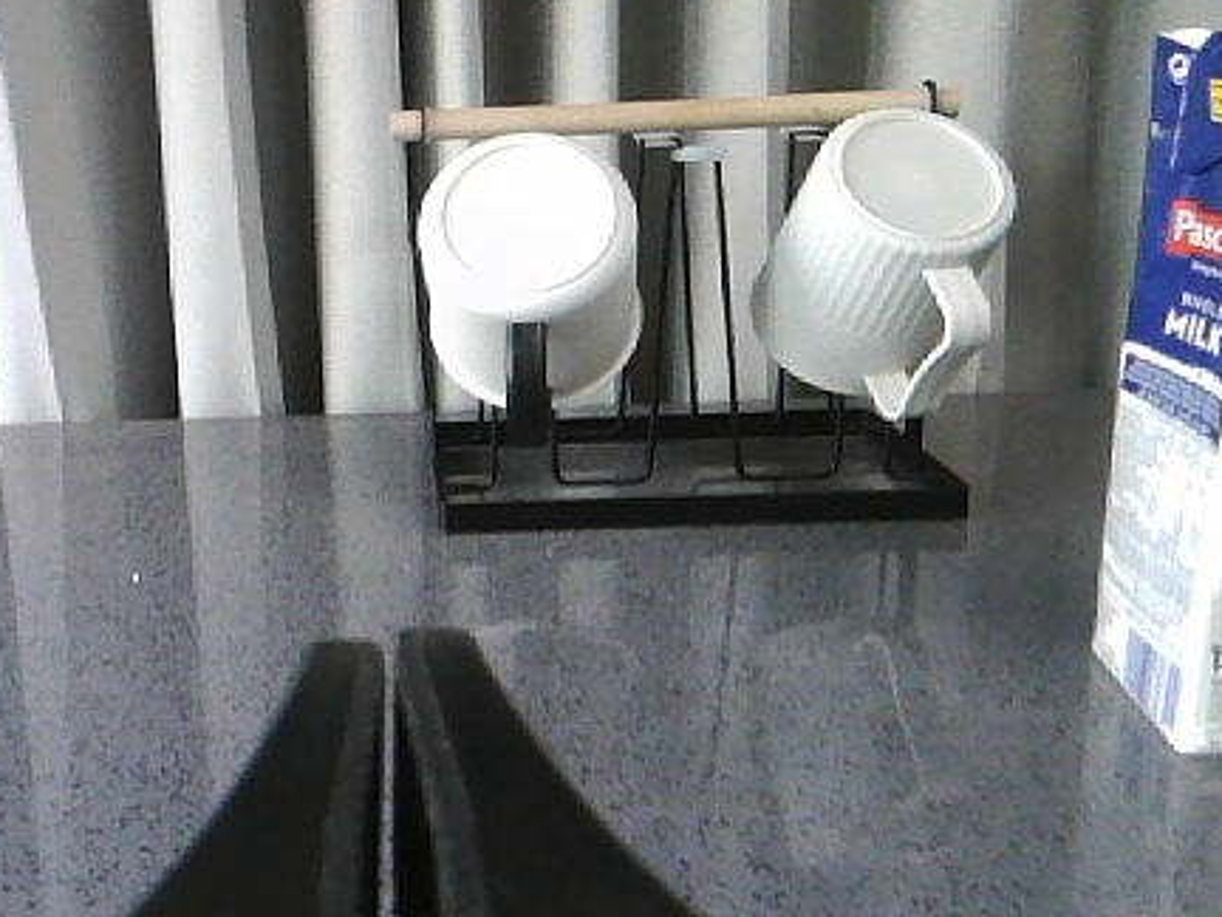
Before the grasp: does the cup at pixel (864, 301) fit within a 20 cm grip aperture?
=> yes
